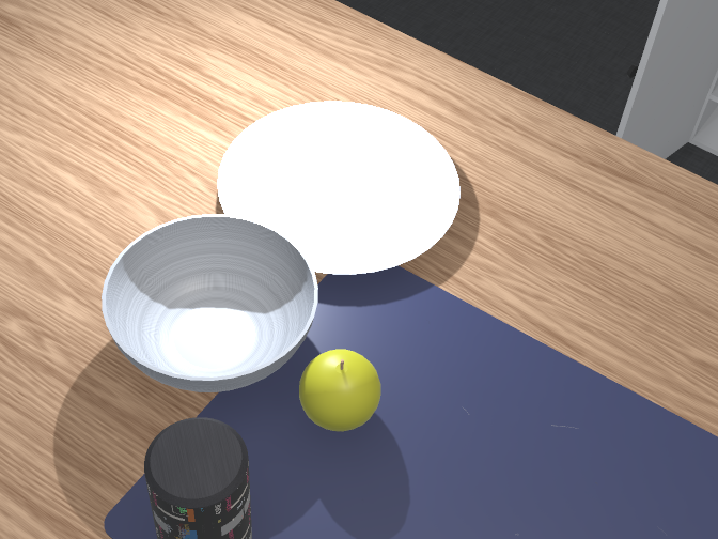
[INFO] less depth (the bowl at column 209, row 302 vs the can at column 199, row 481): can
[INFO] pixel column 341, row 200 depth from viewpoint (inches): 39.2
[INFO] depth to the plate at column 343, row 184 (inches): 39.8
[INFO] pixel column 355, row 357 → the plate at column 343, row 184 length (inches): 9.6
